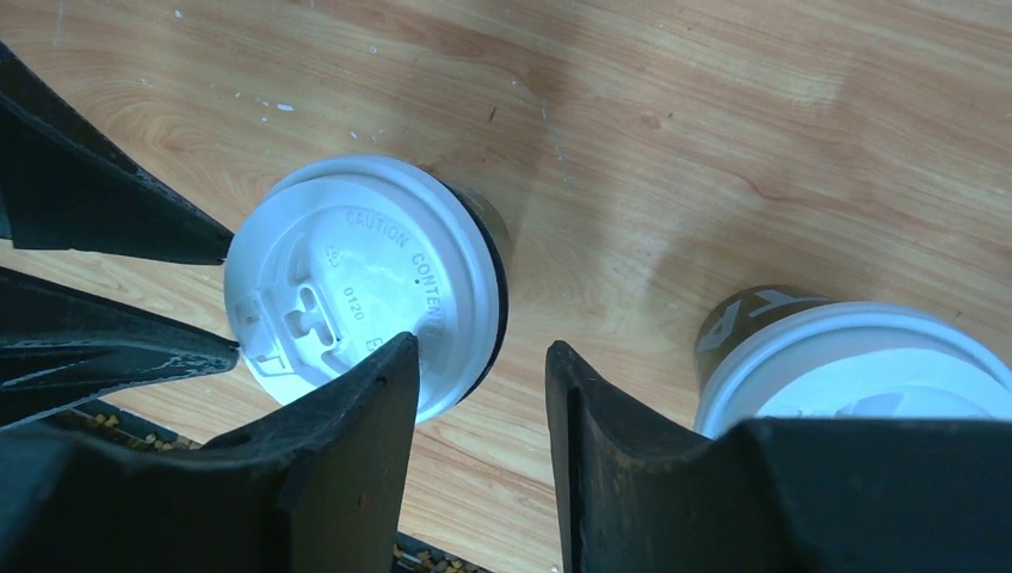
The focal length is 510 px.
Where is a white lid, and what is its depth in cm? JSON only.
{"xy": [359, 262], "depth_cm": 14.7}
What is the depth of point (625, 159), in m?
0.232
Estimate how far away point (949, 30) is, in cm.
19.9
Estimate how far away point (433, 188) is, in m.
0.147
